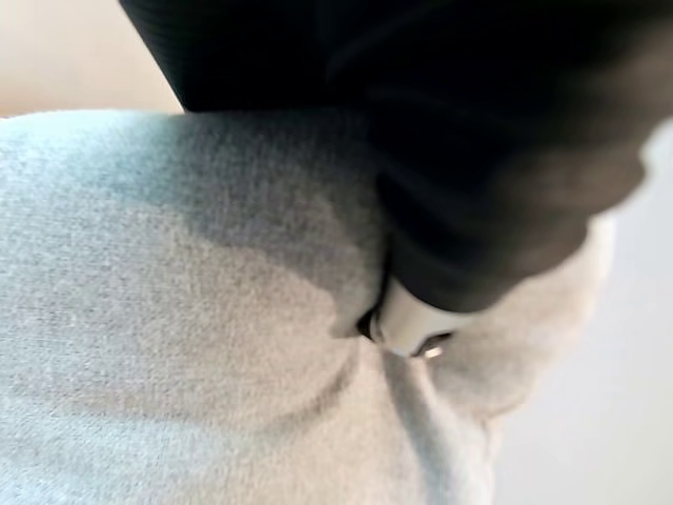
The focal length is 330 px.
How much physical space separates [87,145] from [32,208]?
2.0 centimetres

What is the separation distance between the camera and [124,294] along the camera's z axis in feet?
0.267

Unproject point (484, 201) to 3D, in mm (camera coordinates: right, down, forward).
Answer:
(24, -12, 56)

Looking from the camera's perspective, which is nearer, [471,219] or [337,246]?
[471,219]

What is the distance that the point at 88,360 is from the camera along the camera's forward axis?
0.078m

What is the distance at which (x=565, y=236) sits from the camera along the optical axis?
6.4 cm

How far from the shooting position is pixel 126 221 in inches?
3.23

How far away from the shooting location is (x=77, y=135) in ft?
0.252

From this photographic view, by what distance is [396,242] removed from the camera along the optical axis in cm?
7.6

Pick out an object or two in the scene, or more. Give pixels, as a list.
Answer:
- grey cloth (179, 317)

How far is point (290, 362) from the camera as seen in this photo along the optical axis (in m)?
0.095

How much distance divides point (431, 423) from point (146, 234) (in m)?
0.105

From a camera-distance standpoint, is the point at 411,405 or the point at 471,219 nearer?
the point at 471,219

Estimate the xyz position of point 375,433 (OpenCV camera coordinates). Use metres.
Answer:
(0.011, 0.053, 0.109)

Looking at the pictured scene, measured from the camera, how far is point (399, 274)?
0.082 meters

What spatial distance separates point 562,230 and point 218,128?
0.079 meters

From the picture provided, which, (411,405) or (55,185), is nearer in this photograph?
(55,185)

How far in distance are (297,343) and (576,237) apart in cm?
7.2
